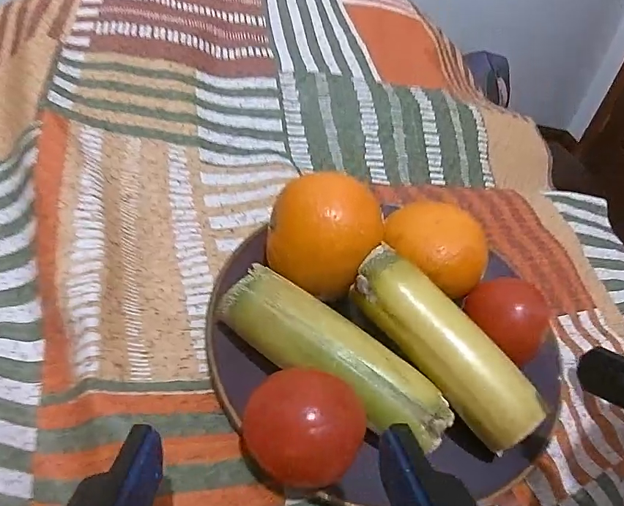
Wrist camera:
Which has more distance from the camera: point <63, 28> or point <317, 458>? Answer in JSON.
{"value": "point <63, 28>"}
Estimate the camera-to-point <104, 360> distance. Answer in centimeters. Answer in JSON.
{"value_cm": 17.6}
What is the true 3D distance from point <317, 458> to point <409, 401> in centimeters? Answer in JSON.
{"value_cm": 4.9}
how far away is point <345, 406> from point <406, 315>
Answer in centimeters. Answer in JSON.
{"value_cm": 5.8}
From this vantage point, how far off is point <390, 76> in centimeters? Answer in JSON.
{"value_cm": 44.3}
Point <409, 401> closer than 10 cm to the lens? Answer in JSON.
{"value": false}
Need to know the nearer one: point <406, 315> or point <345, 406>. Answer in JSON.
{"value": "point <345, 406>"}
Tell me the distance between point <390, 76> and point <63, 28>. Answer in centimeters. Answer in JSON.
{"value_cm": 32.0}
